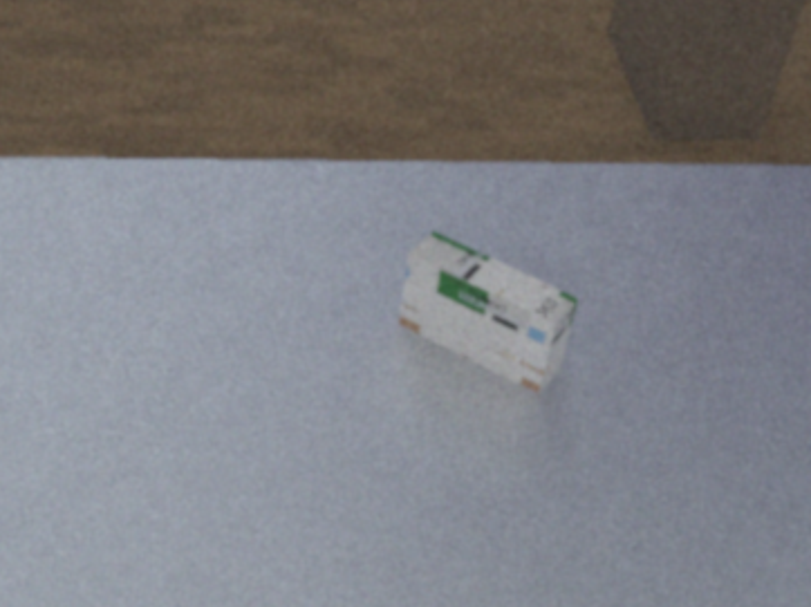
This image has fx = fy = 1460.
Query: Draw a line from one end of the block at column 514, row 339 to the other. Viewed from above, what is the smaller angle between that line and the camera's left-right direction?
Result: 32 deg
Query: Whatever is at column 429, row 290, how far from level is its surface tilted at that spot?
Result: 90 deg
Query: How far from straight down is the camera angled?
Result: 50 deg
